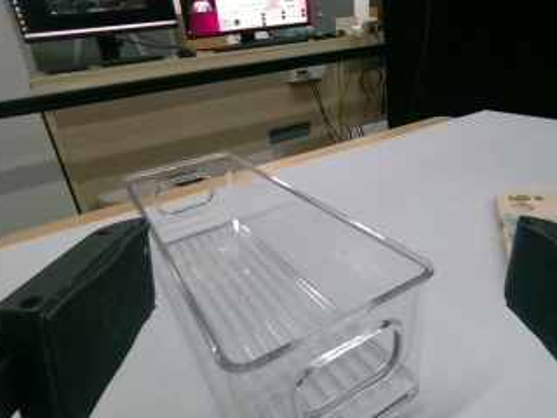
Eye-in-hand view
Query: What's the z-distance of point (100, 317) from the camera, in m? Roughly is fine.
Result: Roughly 0.07 metres.
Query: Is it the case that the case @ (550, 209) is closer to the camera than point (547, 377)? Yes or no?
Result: No.
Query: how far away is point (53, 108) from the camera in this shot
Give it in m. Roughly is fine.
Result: Roughly 1.01 metres.
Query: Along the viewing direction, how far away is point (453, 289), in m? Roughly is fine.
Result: Roughly 0.26 metres.
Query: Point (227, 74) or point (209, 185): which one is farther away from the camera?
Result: Point (227, 74).
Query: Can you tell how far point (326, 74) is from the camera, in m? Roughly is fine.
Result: Roughly 1.70 metres.
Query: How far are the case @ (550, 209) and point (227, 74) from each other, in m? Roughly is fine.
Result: Roughly 1.04 metres.
